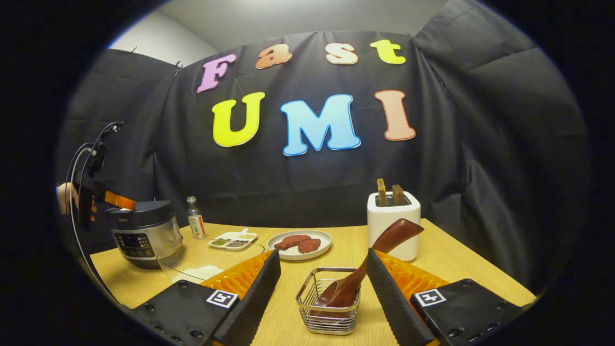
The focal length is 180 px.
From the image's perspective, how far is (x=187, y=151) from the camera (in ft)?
2.85

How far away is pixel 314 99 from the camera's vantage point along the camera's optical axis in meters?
0.81

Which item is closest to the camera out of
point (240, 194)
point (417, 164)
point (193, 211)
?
point (193, 211)

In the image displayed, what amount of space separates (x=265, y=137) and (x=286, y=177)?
0.24 meters

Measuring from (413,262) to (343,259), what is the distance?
18.5 centimetres

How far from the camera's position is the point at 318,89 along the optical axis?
0.81 m

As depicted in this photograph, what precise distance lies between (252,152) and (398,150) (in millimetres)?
689

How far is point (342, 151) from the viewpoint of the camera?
0.78 meters

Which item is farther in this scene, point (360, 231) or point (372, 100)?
point (372, 100)

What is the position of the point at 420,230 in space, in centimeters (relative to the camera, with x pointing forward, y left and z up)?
(16.7, -13.0, -7.6)

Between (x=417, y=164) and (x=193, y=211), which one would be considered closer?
(x=193, y=211)

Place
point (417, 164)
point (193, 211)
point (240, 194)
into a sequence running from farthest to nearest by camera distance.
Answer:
point (240, 194)
point (417, 164)
point (193, 211)

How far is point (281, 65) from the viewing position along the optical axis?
0.85 meters

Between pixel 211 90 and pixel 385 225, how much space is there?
3.842 ft

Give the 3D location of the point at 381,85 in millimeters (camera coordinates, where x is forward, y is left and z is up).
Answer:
(774, -374, 527)

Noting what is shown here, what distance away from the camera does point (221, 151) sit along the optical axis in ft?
2.83

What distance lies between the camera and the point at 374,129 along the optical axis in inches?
29.98

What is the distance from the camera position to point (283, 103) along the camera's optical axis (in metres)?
0.83

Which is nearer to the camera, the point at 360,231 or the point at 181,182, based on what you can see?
the point at 360,231

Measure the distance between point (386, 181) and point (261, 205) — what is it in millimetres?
592

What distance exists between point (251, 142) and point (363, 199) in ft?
1.99

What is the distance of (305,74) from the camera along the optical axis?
0.83 metres

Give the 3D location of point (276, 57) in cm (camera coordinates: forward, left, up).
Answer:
(85.9, 20.9, 79.3)
